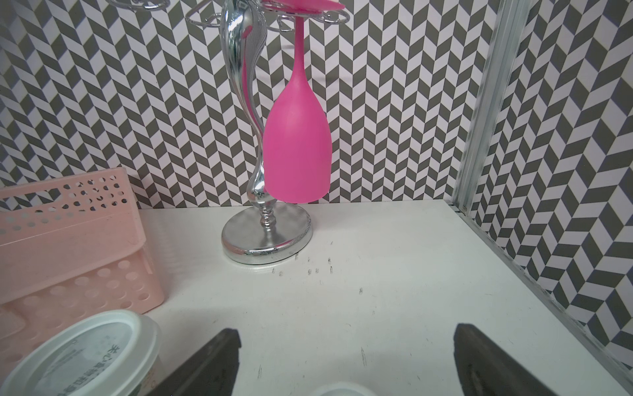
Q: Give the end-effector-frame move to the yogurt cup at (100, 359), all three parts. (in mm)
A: Left by 156 mm, down by 60 mm and forward by 25 mm
